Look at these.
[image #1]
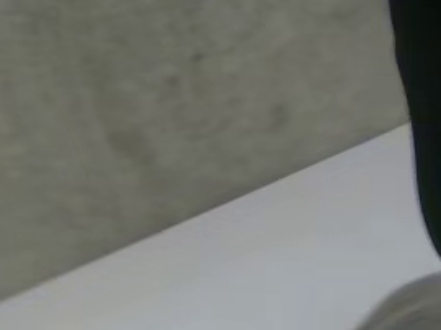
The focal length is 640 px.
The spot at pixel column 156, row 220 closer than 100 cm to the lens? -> yes
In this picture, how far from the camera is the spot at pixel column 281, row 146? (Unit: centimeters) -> 76.4
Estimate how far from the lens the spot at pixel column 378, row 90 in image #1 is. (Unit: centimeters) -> 81.1
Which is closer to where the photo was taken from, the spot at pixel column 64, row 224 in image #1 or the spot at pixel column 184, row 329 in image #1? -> spot at pixel column 184, row 329 in image #1
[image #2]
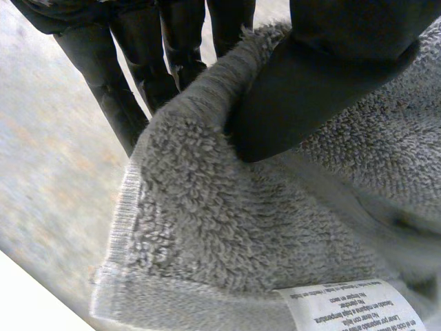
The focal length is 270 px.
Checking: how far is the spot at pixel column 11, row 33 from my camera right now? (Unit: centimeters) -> 64.8
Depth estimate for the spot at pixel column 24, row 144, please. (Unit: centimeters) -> 64.6
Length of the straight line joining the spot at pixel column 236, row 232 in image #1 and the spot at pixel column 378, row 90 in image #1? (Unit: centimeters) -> 28.2
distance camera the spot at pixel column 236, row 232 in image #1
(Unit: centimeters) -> 66.6
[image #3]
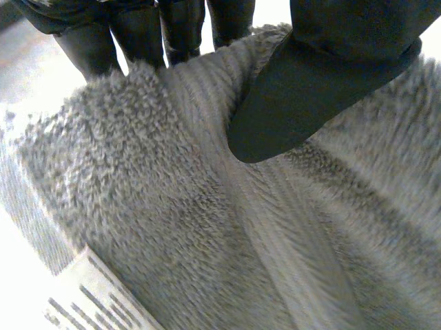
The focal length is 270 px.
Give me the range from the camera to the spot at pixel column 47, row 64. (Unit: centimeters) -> 92.8
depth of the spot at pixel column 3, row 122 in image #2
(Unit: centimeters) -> 64.0
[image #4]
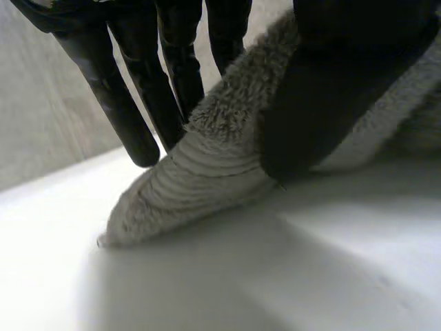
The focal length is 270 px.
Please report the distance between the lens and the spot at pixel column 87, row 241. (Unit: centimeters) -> 30.7
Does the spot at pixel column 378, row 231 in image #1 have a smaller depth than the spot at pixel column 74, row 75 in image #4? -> no
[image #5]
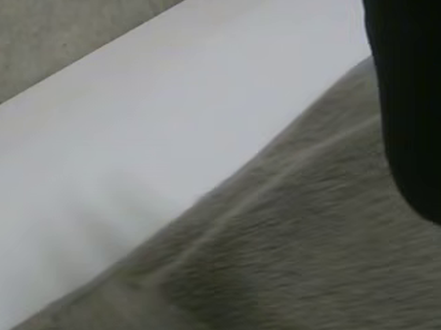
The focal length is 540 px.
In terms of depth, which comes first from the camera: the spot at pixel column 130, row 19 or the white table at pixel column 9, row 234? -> white table at pixel column 9, row 234
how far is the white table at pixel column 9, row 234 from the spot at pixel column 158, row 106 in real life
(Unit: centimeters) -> 17.8
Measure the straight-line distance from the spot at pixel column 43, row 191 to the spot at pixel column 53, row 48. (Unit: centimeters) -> 23.8
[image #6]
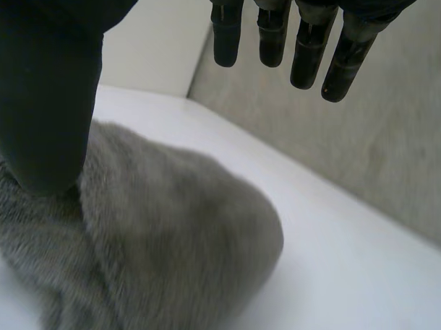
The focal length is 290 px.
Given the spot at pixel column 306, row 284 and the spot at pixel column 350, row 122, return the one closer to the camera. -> spot at pixel column 306, row 284
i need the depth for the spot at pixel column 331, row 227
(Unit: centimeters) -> 52.7
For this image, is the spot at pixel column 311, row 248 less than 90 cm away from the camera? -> yes
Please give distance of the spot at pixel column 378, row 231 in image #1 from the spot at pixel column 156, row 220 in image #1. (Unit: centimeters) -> 23.8
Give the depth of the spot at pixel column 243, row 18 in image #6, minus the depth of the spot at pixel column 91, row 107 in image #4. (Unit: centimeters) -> 27.4
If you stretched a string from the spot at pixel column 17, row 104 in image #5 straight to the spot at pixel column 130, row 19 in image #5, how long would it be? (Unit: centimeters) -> 17.6
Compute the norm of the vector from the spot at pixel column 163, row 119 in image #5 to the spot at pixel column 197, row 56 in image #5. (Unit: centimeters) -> 10.6
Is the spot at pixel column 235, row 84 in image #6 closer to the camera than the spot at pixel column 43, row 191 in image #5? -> no
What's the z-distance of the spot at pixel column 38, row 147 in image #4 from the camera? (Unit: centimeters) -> 49.5
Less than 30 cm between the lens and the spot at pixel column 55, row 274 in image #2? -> no
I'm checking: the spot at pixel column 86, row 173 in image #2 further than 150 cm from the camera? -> no
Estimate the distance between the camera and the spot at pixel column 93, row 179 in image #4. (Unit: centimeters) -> 45.2
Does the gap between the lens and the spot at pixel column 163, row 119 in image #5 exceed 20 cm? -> yes
